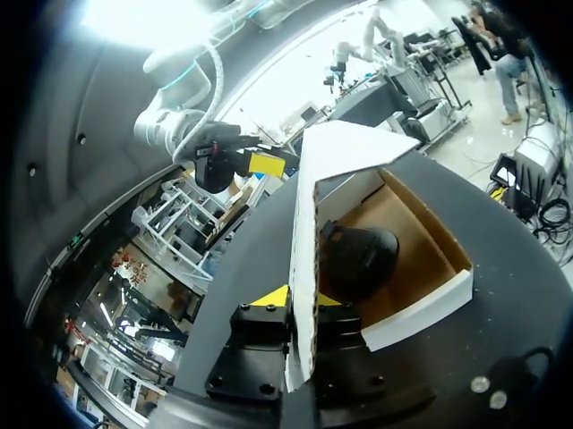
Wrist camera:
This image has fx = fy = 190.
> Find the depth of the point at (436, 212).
6.0 in
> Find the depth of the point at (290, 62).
123.5 in
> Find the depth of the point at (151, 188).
132.9 in
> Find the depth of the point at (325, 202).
10.3 in
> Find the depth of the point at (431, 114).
40.8 in
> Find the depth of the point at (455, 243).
3.6 in
